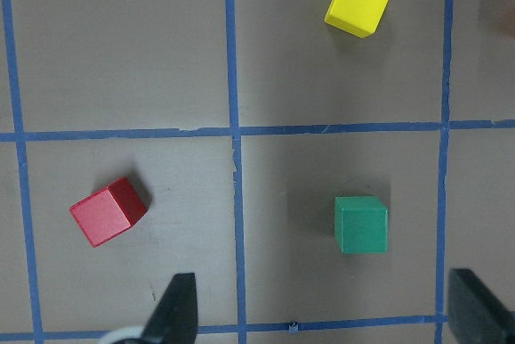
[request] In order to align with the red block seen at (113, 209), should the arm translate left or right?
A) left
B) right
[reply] A) left
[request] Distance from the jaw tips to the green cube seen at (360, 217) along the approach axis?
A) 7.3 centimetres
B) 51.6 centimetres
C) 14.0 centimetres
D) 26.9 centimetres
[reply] D) 26.9 centimetres
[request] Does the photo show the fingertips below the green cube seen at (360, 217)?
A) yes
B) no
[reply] A) yes
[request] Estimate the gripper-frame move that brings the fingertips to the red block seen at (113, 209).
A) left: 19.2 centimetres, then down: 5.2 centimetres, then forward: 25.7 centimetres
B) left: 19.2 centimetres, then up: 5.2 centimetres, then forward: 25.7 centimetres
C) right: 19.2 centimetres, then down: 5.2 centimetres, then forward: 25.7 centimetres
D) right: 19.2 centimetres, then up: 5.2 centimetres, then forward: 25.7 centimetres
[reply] A) left: 19.2 centimetres, then down: 5.2 centimetres, then forward: 25.7 centimetres
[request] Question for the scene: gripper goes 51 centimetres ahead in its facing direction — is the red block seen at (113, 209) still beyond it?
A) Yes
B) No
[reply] B) No
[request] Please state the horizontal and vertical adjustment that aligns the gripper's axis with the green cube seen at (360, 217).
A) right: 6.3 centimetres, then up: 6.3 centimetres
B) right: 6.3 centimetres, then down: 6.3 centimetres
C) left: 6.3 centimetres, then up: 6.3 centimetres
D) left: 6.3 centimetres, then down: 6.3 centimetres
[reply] B) right: 6.3 centimetres, then down: 6.3 centimetres
